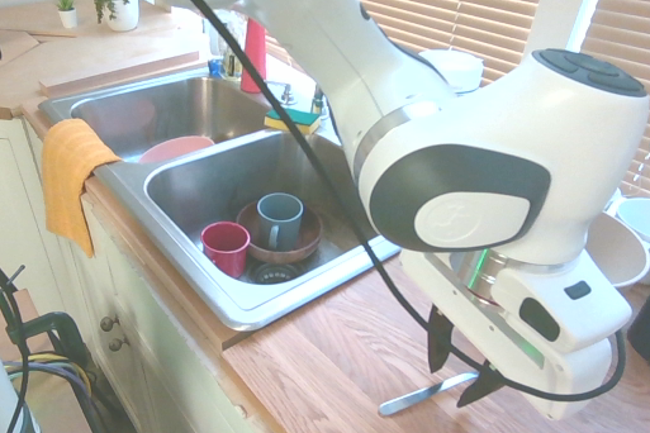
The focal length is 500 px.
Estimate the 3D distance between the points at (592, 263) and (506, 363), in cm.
10.6
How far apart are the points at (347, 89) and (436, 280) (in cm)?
20.5
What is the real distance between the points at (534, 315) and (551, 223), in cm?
7.2
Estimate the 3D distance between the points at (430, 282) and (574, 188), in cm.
19.1
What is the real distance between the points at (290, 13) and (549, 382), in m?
0.333
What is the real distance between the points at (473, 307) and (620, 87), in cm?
21.6
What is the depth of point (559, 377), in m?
0.365
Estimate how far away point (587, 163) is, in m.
0.302
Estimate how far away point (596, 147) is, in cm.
29.6
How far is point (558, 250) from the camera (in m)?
0.346
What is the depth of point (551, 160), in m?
0.303
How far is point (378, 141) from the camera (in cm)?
32.9
